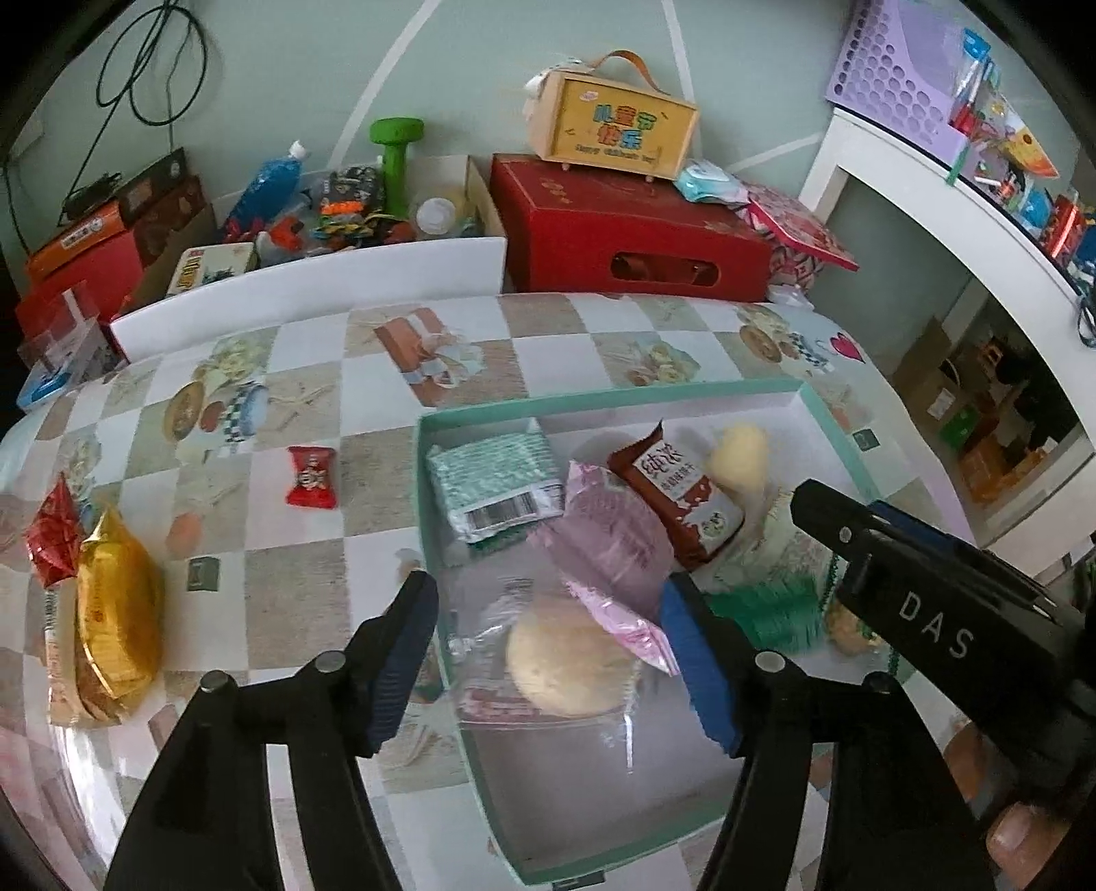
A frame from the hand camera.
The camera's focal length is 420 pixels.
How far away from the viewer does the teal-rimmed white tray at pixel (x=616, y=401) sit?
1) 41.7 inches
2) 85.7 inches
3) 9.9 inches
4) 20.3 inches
3) 9.9 inches
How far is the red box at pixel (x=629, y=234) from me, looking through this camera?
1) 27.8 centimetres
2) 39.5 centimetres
2) 39.5 centimetres
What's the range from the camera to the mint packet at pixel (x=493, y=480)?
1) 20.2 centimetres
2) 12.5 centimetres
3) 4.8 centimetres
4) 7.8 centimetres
1) 20.2 centimetres
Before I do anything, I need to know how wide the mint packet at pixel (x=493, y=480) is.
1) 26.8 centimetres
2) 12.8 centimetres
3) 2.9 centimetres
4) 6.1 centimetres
4) 6.1 centimetres
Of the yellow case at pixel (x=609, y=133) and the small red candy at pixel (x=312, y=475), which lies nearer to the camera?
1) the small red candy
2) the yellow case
1) the small red candy
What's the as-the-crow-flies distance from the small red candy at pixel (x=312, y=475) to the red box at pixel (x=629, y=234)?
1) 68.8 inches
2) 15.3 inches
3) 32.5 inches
2) 15.3 inches
